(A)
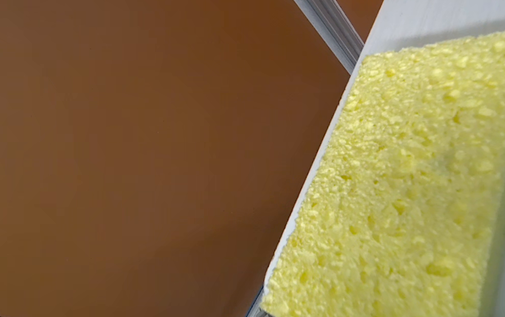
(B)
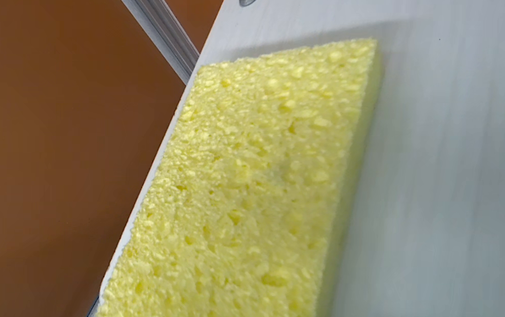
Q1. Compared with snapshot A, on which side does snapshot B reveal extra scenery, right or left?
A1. Right.

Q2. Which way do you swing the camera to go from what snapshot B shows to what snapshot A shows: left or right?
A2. Left.

